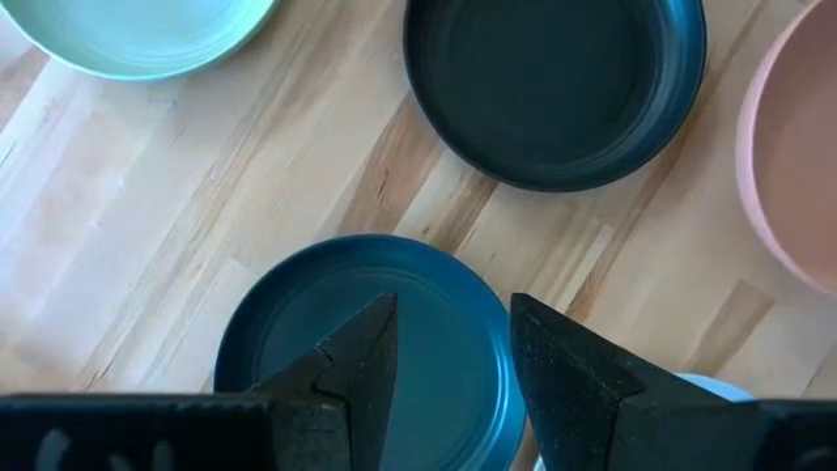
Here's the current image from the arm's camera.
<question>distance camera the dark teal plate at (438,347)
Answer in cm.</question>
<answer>It's about 28.7 centimeters away.</answer>
